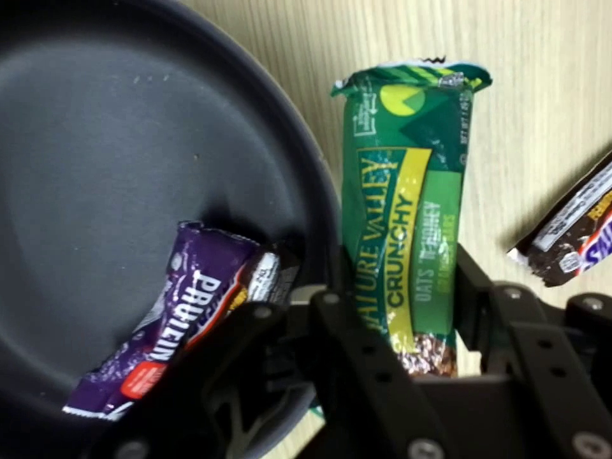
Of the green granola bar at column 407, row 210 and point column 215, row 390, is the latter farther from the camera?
No.
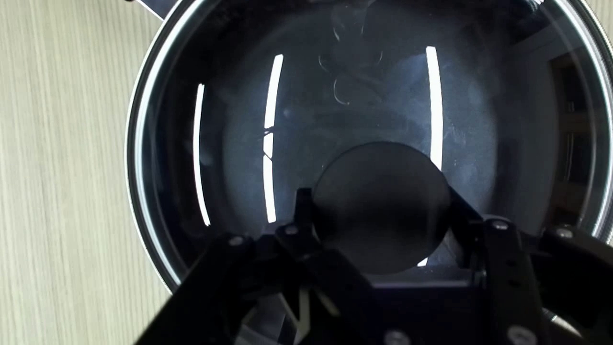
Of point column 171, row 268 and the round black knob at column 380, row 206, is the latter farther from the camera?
No.
